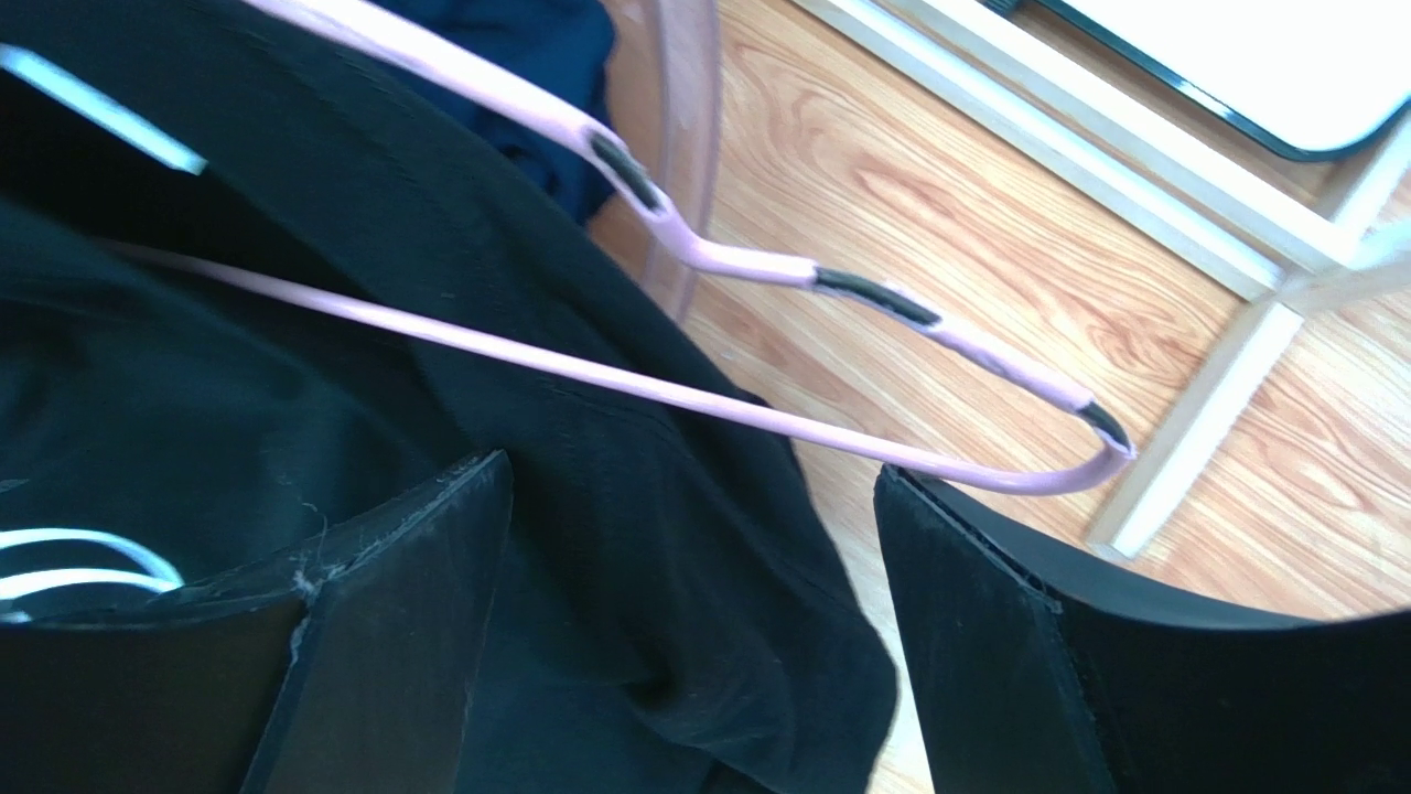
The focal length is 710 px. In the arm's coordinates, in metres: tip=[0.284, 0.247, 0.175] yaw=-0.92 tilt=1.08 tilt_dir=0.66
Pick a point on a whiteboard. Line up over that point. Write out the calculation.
Whiteboard: at (1295, 62)
Spot straight below the gripper: (694, 477)
Gap right in the picture: about 0.242 m
Gap up in the picture: about 0.175 m
Picture right, in the arm's axes = (cos(yaw), sin(yaw)) = (cos(-0.92), sin(-0.92)) = (0.606, -0.796)
Picture up, in the arm's axes = (-sin(yaw), cos(yaw)) = (0.796, 0.606)
Move = gap right * picture right + gap up * picture up = 0.242 * (0.606, -0.796) + 0.175 * (0.796, 0.606) = (0.286, -0.087) m
New position = tip + move = (0.284, 0.247) + (0.286, -0.087) = (0.570, 0.160) m
Length of the move = sqrt(0.286^2 + (-0.087)^2) = 0.299 m
Lined up to begin with (within 0.02 m)? 0.299 >= 0.02, so no
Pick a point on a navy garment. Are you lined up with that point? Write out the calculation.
Navy garment: at (541, 36)
Spot straight below the gripper: (694, 477)
Gap right in the picture: about -0.061 m
Gap up in the picture: about 0.180 m
Picture right, in the arm's axes = (cos(yaw), sin(yaw)) = (cos(-0.92), sin(-0.92)) = (0.606, -0.796)
Picture up, in the arm's axes = (-sin(yaw), cos(yaw)) = (0.796, 0.606)
Move = gap right * picture right + gap up * picture up = -0.061 * (0.606, -0.796) + 0.180 * (0.796, 0.606) = (0.106, 0.158) m
New position = tip + move = (0.284, 0.247) + (0.106, 0.158) = (0.390, 0.405) m
Length of the move = sqrt(0.106^2 + 0.158^2) = 0.190 m
Lined up (within 0.02 m)? 0.190 >= 0.02, so no
